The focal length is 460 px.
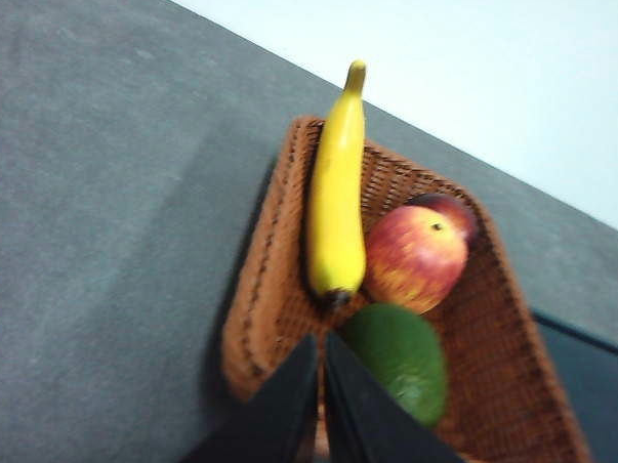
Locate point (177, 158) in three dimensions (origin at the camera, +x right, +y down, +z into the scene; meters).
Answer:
(-0.105, -0.059, 0.378)

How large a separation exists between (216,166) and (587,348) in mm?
392

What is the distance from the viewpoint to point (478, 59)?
26.38 inches

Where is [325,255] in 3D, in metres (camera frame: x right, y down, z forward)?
(0.010, 0.015, 0.286)

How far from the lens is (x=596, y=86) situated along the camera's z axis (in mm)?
681

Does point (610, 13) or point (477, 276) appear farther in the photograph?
point (610, 13)

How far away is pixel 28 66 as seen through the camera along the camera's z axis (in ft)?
1.25

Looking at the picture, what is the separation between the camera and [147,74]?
1.517ft

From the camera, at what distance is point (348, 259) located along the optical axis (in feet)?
0.94

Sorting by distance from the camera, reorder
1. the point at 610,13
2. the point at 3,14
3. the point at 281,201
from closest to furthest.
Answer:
the point at 281,201 → the point at 3,14 → the point at 610,13

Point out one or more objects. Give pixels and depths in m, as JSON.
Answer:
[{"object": "yellow banana", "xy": [336, 209], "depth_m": 0.321}, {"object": "red-orange apple", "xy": [416, 257], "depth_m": 0.299}, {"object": "brown wicker basket", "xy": [260, 296], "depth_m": 0.213}, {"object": "avocado", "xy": [404, 360], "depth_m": 0.227}]

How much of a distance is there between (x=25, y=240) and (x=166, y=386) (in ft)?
0.37

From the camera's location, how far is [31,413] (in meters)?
0.20

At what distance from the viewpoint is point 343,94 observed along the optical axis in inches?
14.55

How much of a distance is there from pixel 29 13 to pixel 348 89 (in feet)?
1.06

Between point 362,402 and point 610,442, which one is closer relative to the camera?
point 362,402

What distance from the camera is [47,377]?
0.684 feet

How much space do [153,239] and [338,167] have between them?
143 millimetres
